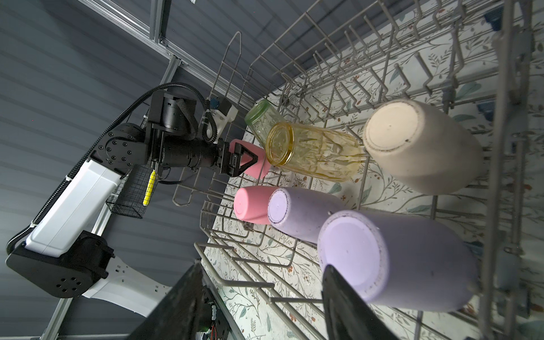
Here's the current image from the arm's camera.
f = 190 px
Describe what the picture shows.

A robot arm is reaching toward a metal wire rack holding coloured cups and glasses, seen from a tilted camera with dark gripper fingers at the bottom edge.

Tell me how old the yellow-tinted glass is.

Can't tell from the photo.

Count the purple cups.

There are two purple cups.

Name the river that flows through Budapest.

The Danube flows through Budapest.

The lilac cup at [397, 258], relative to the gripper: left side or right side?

Right.

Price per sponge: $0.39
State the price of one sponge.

$0.39

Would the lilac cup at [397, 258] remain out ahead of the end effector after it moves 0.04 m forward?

No.

